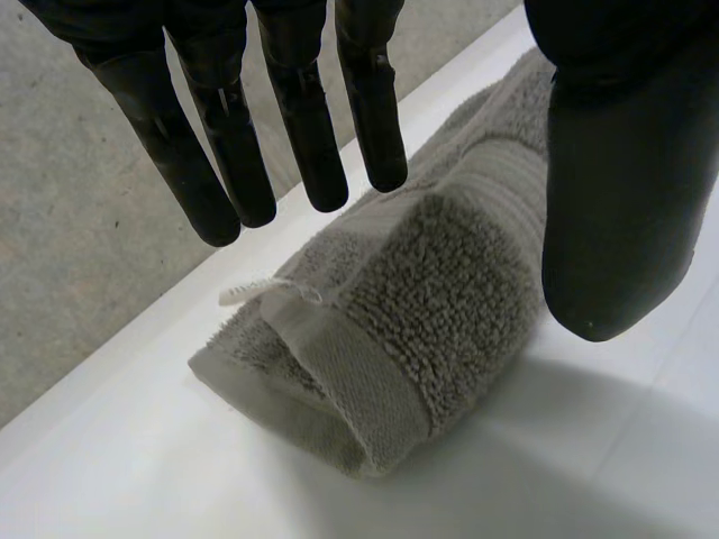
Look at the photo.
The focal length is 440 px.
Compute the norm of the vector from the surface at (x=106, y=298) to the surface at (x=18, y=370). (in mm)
116 mm
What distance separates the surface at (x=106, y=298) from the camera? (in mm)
525 mm
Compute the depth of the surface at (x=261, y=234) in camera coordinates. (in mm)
542 mm
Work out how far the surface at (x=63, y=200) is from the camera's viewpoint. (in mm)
494 mm
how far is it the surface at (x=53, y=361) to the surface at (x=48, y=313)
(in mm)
55 mm
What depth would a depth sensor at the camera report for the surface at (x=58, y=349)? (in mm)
506 mm
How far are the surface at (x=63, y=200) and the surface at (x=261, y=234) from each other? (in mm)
222 mm
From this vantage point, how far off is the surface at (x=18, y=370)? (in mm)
489 mm
